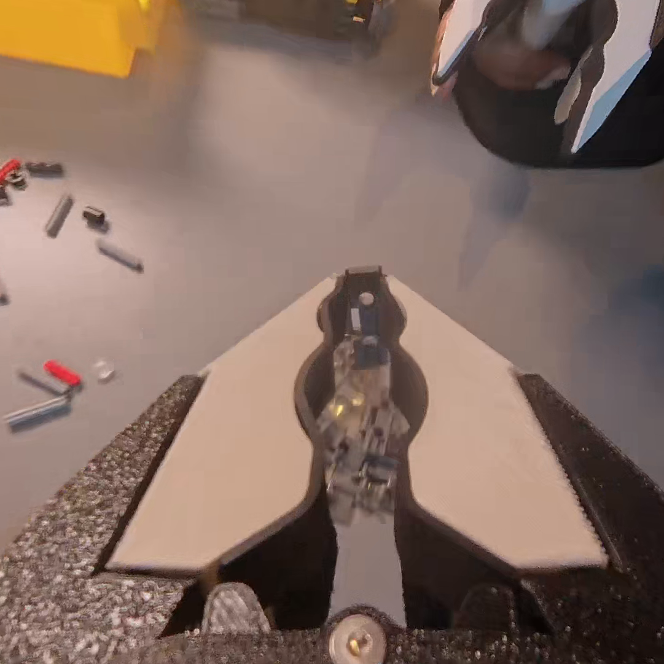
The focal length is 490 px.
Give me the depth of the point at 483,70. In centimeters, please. 31.5 centimeters or so.
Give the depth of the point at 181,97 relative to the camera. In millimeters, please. The camera is 309 millimeters from the point at 181,97.
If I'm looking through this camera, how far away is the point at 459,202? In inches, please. 12.3 inches from the camera.
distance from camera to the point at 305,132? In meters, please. Close to 0.315 meters.
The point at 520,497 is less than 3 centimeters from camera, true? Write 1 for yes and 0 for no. 0
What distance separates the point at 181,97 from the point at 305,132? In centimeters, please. Somewhere around 7.6 centimeters.
